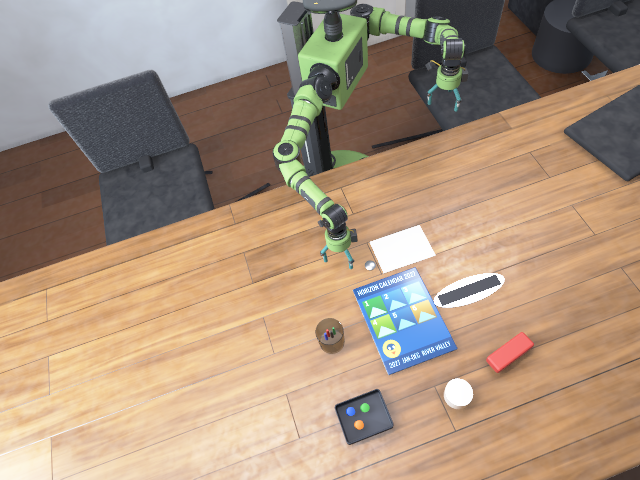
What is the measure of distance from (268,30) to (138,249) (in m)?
2.042

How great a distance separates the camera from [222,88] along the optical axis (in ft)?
11.162

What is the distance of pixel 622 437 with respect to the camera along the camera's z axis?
1354mm

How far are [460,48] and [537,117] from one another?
2.151 ft

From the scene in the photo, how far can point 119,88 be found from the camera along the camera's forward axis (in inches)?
80.05

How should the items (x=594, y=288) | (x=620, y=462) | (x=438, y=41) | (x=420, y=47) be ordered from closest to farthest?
(x=620, y=462) → (x=594, y=288) → (x=438, y=41) → (x=420, y=47)

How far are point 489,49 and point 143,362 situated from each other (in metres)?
2.288

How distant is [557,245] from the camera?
5.519 feet

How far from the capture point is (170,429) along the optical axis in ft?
4.919

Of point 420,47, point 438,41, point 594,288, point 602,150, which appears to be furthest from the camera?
point 420,47

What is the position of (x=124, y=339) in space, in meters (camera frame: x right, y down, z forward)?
(-0.688, 0.350, 1.674)

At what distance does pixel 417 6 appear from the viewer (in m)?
2.215

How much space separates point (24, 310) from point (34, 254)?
3.989 ft

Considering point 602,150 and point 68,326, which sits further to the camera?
point 602,150

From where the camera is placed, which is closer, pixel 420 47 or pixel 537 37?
pixel 420 47

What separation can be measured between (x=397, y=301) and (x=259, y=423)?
59.7 centimetres

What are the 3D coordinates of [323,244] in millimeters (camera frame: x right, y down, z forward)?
(13, 17, 1787)

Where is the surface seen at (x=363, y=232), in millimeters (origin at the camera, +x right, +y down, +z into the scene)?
(164, -28, 1795)

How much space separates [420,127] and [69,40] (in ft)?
7.228

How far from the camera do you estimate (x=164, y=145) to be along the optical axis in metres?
2.357

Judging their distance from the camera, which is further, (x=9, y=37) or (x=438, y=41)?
(x=9, y=37)

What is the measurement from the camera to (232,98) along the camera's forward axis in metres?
3.337

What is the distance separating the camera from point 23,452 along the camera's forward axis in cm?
151.1
